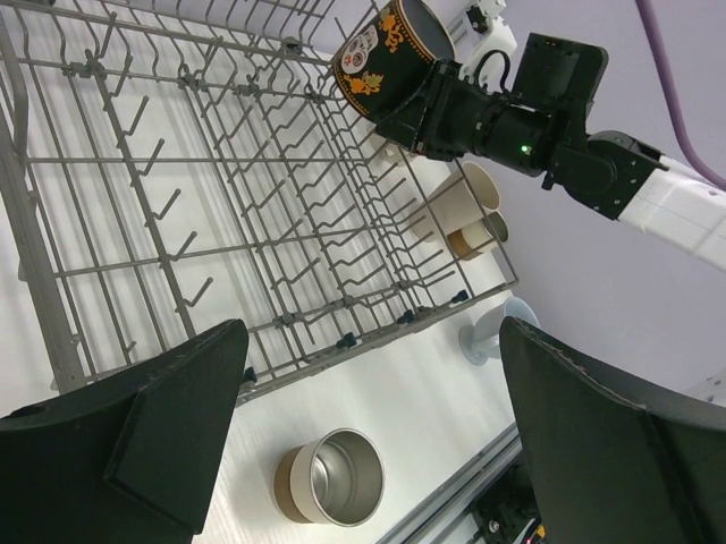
> Using depth, how far is the surface at (418, 475) from the surface at (50, 85) in millimetres? A rough figure will do.
571
> Using depth, how far is the surface at (124, 124) from the surface at (216, 496) in millimetres? A rough figure will do.
384
> Using depth, how far is the surface at (248, 110) from the surface at (693, 278) in millimetres? A rough figure will do.
702
> Verify: the surface at (693, 278) has smaller depth from the camera than the surface at (50, 85).
No
> Is the surface at (690, 137) nearer to the camera than the surface at (248, 110), or the other way round?
surface at (248, 110)
